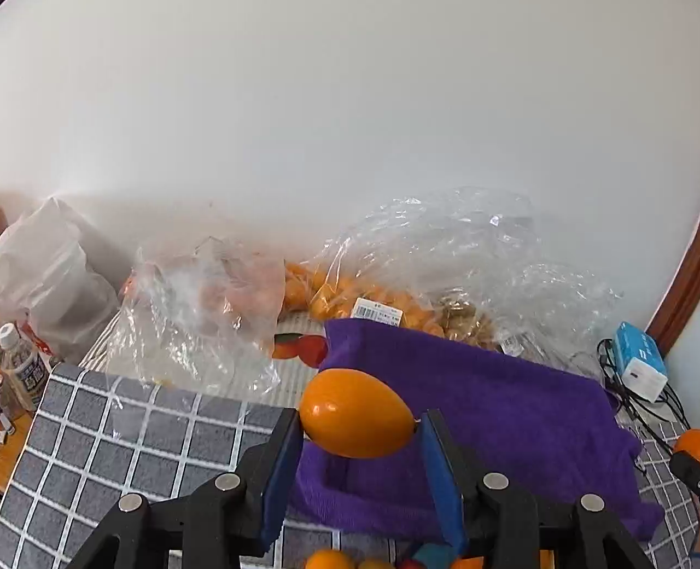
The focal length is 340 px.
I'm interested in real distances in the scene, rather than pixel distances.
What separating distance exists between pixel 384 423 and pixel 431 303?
32.1 cm

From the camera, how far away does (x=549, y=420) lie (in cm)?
30.9

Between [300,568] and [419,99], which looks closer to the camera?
[300,568]

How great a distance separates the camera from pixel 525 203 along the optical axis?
16.54 inches

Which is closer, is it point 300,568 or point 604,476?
point 300,568

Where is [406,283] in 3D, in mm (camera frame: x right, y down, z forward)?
(70, -2, 417)

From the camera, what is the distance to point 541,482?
24.0 centimetres

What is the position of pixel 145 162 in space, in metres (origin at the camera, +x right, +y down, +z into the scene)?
(-0.292, -0.185, 0.397)

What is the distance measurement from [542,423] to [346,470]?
0.23 metres

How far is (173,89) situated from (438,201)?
37.5 cm

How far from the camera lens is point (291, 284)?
41.1cm

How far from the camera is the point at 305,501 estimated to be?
0.650 feet

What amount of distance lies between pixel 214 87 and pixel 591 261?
0.62 m

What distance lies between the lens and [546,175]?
399mm

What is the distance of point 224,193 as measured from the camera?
425mm

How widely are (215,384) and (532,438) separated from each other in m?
0.32

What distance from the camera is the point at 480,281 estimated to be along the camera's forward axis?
0.43 metres

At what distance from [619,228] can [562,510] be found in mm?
564

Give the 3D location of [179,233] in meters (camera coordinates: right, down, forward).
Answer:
(-0.252, -0.082, 0.450)

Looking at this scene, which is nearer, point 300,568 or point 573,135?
point 300,568

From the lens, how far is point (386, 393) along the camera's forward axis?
0.11 m

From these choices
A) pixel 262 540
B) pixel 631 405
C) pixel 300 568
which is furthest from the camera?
pixel 631 405

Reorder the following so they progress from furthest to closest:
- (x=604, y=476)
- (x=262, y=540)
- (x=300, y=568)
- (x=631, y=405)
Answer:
(x=631, y=405), (x=604, y=476), (x=300, y=568), (x=262, y=540)
